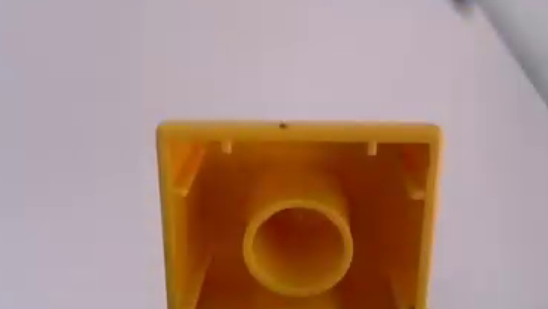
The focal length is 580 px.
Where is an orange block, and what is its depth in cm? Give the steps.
Location: (300, 222)
Edge pixels: (169, 300), (426, 300)
Span in the image = 426 - 169 = 257 px
True span ~ 3.2 cm
Distance = focal length * true span / span in the image = 580 * 3.2 / 257 = 7.2 cm
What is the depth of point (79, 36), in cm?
28.0
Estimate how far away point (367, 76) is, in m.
0.44
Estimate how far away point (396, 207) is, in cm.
7.4
